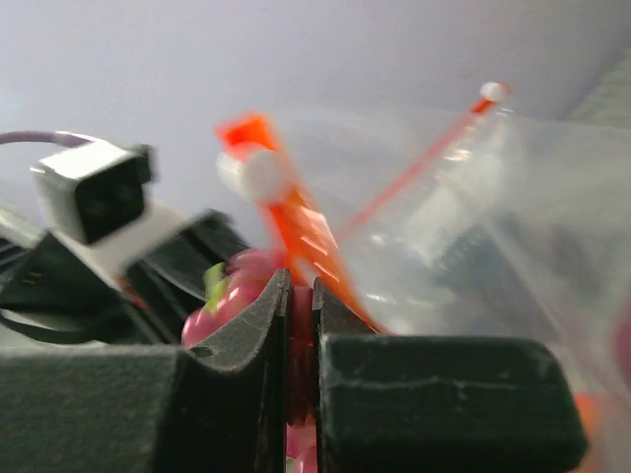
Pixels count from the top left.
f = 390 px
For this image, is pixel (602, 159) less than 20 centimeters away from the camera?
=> No
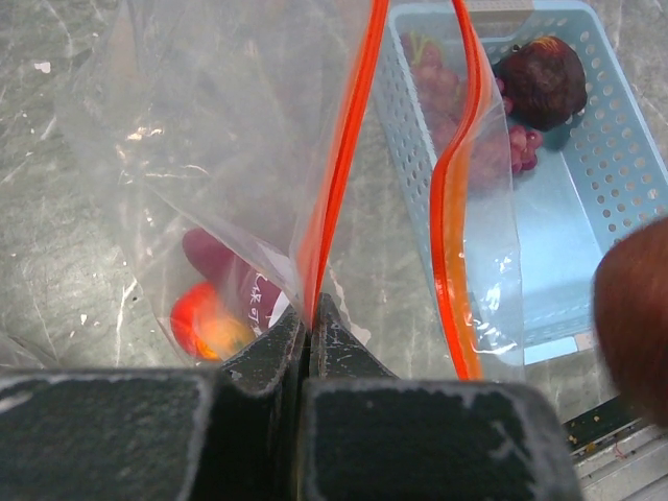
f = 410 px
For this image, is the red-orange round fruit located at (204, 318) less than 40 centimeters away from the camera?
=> Yes
